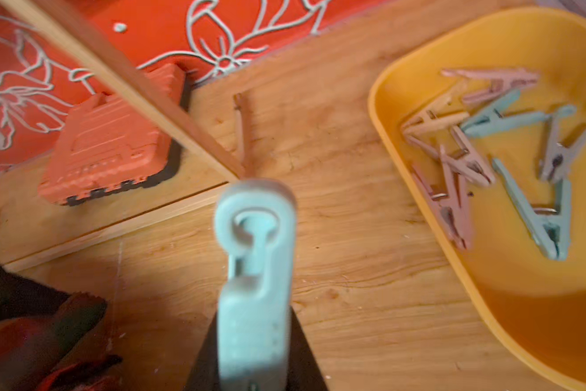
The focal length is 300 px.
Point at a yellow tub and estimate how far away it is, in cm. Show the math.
Location: (576, 308)
Edges: (528, 6), (528, 367)
Size in pixels = 367 - 6 = 361 px
Physical size ≈ 25.0 cm
Depth = focal length · physical size / size in pixels = 300 · 25.0 / 361 = 20.8 cm
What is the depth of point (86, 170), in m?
0.457
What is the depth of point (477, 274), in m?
0.226
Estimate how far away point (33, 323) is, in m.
0.295
